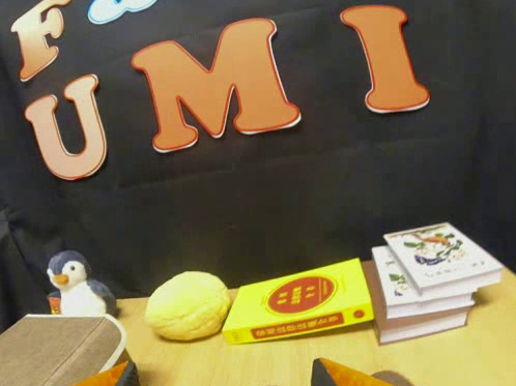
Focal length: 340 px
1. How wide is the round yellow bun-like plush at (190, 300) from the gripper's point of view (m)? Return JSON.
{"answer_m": 0.152}
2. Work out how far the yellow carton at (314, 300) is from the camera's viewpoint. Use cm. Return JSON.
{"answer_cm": 56.3}
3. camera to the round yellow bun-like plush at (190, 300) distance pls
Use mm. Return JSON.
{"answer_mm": 600}
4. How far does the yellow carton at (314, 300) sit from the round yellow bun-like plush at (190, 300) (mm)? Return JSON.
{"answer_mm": 221}
